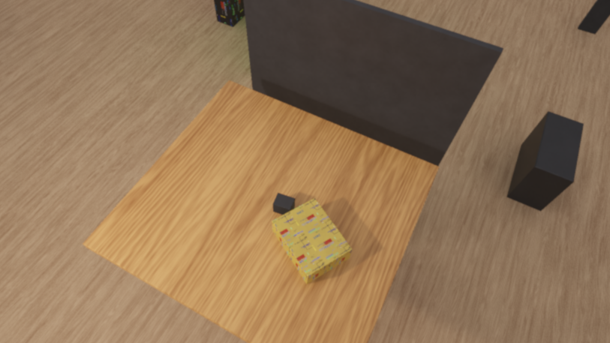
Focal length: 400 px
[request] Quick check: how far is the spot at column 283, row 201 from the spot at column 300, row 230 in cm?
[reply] 10.5
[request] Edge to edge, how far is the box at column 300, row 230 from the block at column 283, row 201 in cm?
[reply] 1.0
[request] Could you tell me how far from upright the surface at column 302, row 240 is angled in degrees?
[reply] 90
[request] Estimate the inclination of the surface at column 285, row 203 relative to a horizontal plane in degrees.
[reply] 1
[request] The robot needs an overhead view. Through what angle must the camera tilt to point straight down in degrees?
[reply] 34
